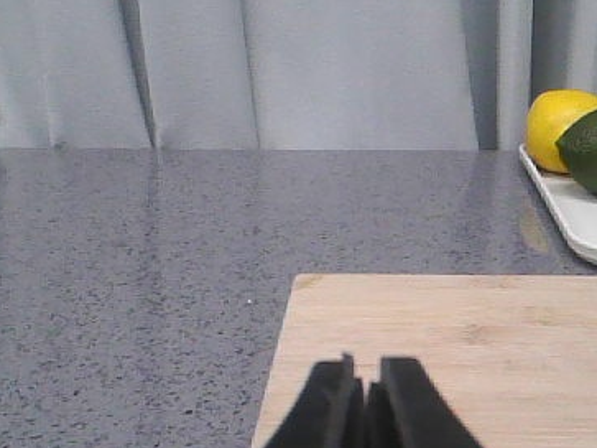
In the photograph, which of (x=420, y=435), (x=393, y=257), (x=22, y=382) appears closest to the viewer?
(x=420, y=435)

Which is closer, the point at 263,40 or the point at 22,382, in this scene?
the point at 22,382

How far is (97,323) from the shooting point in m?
0.381

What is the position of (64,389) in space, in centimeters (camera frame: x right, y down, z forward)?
(-9.0, 6.4, 32.4)

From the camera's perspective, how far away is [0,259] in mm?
463

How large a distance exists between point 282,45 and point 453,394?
0.442 m

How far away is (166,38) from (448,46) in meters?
0.228

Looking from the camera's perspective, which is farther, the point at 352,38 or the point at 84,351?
the point at 352,38

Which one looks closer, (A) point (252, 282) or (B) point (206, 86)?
(A) point (252, 282)

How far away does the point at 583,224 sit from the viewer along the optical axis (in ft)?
1.598

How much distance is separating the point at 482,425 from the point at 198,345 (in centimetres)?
14.0

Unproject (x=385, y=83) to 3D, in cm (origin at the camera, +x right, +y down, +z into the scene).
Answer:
(7.3, -11.8, 67.1)

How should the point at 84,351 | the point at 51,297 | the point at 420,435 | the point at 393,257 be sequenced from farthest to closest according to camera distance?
the point at 393,257 → the point at 51,297 → the point at 84,351 → the point at 420,435

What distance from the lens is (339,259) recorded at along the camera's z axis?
450mm

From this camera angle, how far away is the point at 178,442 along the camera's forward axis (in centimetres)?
28.5

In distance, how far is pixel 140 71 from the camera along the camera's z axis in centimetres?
68.2

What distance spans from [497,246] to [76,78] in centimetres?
39.1

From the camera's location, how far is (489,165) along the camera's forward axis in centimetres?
63.7

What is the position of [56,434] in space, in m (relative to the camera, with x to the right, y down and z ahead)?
(-0.085, 0.074, 0.294)

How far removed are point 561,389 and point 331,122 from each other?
432 millimetres

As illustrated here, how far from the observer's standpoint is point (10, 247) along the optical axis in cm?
48.3

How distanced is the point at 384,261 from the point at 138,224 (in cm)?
16.4

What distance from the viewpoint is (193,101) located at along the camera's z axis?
68.2 cm
